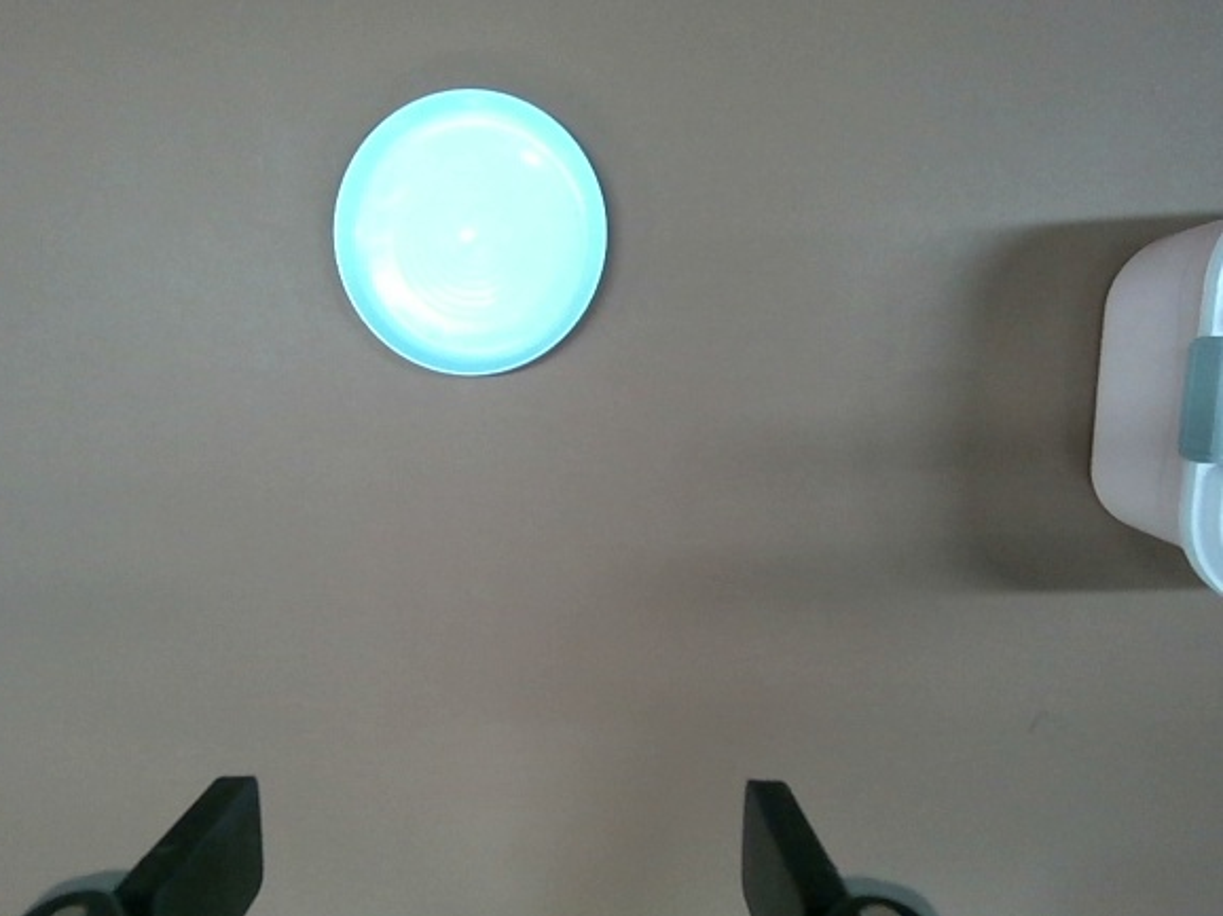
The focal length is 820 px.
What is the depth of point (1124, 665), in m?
0.601
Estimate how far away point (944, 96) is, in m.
0.536
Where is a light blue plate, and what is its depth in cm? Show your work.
Location: (468, 210)
Edges: (470, 89), (470, 373)
Size in pixels = 373 - 89 = 284 px
Real size ≈ 18.5 cm
Depth = focal length * real size / size in pixels = 820 * 18.5 / 284 = 53.4 cm
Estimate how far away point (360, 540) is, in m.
0.613
